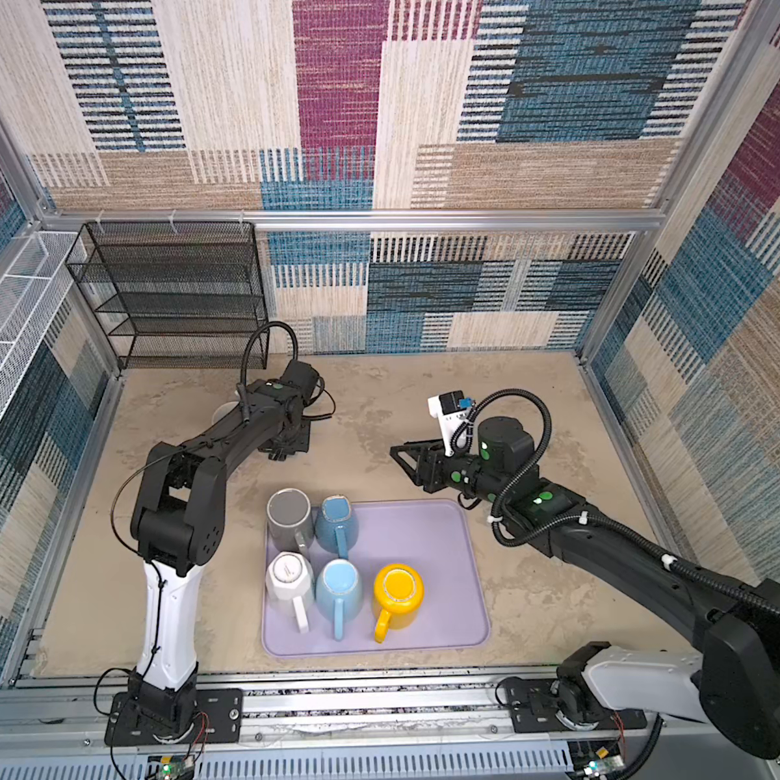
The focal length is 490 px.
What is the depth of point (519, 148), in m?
0.886
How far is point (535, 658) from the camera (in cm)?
80.9
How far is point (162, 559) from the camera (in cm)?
58.2
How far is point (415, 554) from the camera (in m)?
0.912
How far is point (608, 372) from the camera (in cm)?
119.3
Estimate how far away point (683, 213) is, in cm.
92.5
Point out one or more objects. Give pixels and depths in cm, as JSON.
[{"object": "black mug", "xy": [311, 392], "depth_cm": 84.7}, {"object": "teal blue patterned mug", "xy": [336, 528], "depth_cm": 84.8}, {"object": "grey mug", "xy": [288, 512], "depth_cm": 84.6}, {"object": "aluminium front rail", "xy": [48, 725], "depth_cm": 75.8}, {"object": "white mug", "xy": [289, 583], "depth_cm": 76.9}, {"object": "yellow mug", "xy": [400, 589], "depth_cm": 77.1}]
